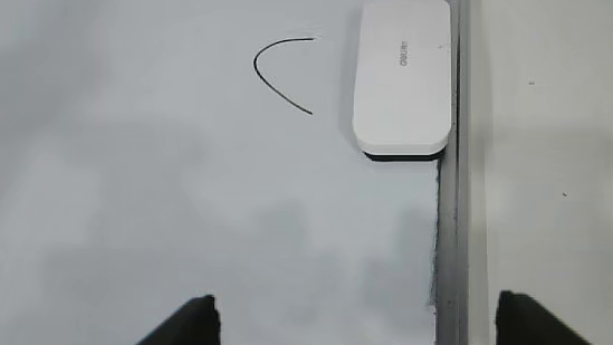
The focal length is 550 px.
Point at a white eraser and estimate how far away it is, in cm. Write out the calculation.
Position in the image: (403, 79)
Edge pixels: (356, 78), (450, 78)
Size in the image = 450 − 356 = 94 px
Actual size ≈ 5.9 cm
Depth = focal length × actual size / size in the image = 550 × 5.9 / 94 = 34.5 cm
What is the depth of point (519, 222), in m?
0.33
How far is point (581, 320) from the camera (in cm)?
29.6
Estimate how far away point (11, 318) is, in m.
0.32
